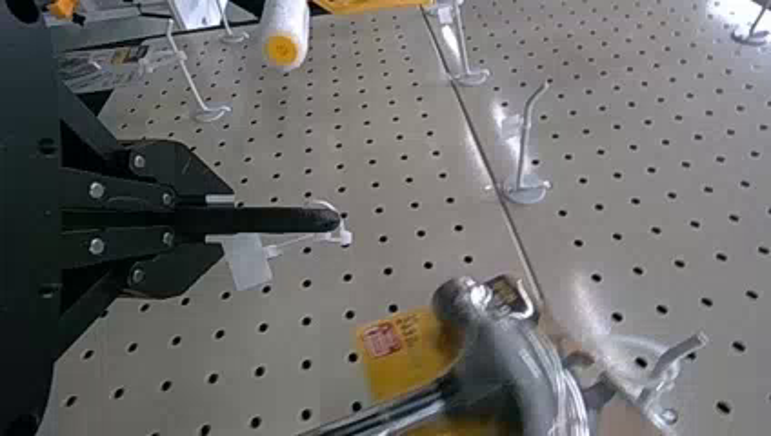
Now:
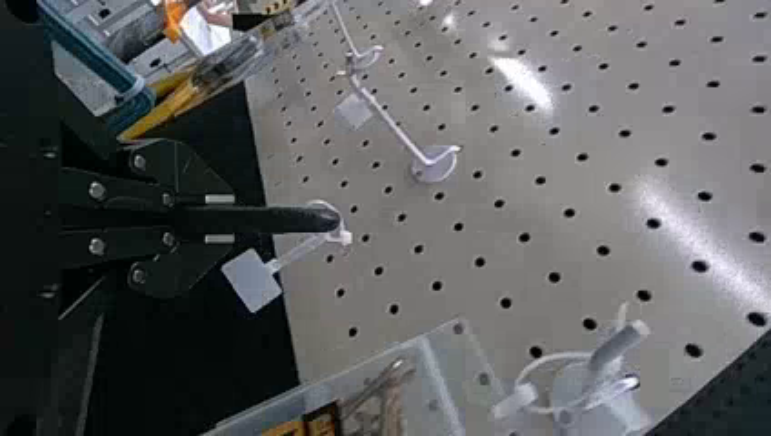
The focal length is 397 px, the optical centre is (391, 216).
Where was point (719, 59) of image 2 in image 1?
[408, 251]
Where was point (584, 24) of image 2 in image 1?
[363, 170]
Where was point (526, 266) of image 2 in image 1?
[159, 366]
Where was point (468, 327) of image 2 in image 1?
[80, 402]
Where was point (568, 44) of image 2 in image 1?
[340, 182]
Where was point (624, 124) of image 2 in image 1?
[313, 275]
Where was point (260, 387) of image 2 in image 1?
out of view
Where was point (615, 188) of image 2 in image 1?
[267, 327]
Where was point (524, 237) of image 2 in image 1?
[181, 339]
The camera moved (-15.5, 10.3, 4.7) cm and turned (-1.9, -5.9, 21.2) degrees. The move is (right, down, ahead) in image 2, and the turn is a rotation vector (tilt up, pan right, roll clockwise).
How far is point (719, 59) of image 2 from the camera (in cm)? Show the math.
In image 1: (408, 251)
Lens distortion: small
Without the rotation = (408, 251) rotated by (1.9, 5.9, -21.2) degrees = (458, 222)
Parallax in x = 458 - 719 = -261 px
Pixels from centre = 458 - 391 = 67 px
Depth = (focal length * move right - pixels from centre * move ahead) / parallax = (397 * (-15.5) - 67 * 4.7) / (-261) = (-6153.5 - 314.9) / (-261) = -6468.4 / (-261) = 24.8 cm
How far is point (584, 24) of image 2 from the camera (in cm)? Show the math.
In image 1: (363, 170)
Lens distortion: small
Without the rotation = (363, 170) rotated by (1.9, 5.9, -21.2) degrees = (386, 163)
Parallax in x = 386 - 584 = -198 px
Pixels from centre = 386 - 391 = -5 px
Depth = (focal length * move right - pixels from centre * move ahead) / parallax = (397 * (-15.5) - (-5) * 4.7) / (-198) = (-6153.5 - (-23.5)) / (-198) = -6130 / (-198) = 31.0 cm
